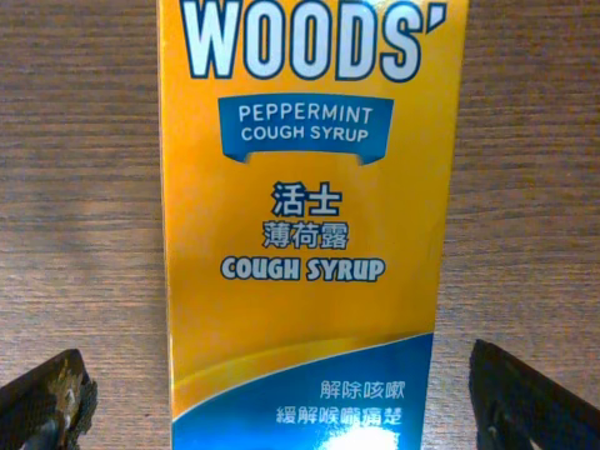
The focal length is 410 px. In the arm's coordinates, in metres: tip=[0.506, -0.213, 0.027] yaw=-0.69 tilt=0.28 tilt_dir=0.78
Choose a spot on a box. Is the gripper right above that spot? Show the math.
Box: at (310, 83)
Going straight down, the gripper lands at: (260, 372)
Error right in the picture ≈ 0.009 m
Error up in the picture ≈ 0.063 m
Picture right, in the arm's axes = (cos(yaw), sin(yaw)) = (cos(-0.69), sin(-0.69)) = (0.771, -0.637)
Picture up, in the arm's axes = (-sin(yaw), cos(yaw)) = (0.637, 0.771)
Move = error right × picture right + error up × picture up = 0.009 × (0.771, -0.637) + 0.063 × (0.637, 0.771) = (0.047, 0.043) m
Goal = tip + move = (0.506, -0.213) + (0.047, 0.043) = (0.553, -0.170) m
Length of the move = √(0.047² + 0.043²) = 0.064 m
Lined up (within 0.02 m)? 0.064 ≥ 0.02, so no
